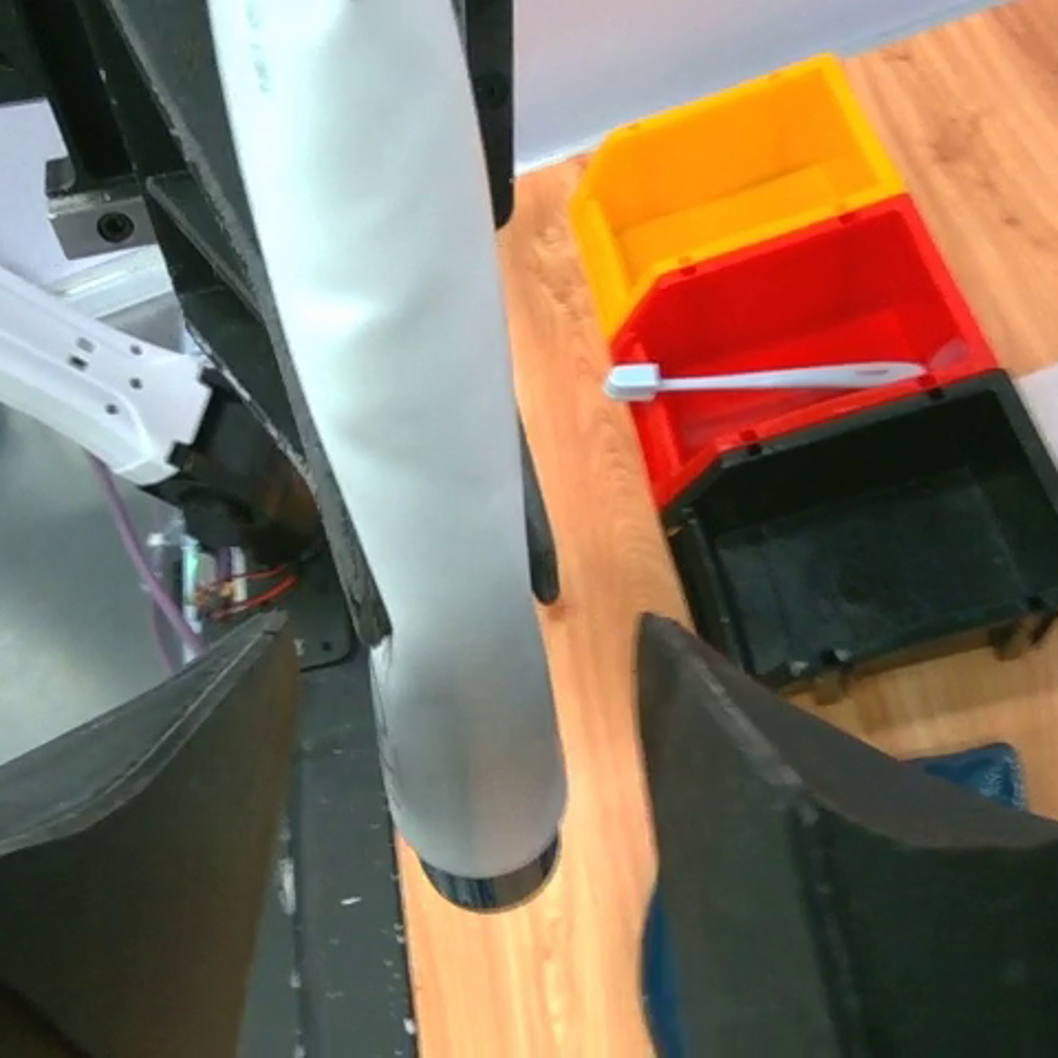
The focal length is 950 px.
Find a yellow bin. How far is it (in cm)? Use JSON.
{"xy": [750, 164], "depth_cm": 61.9}
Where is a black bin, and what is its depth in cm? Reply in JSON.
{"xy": [880, 538], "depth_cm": 51.2}
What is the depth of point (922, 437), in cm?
48.0
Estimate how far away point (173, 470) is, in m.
0.49
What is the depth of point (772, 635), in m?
0.51
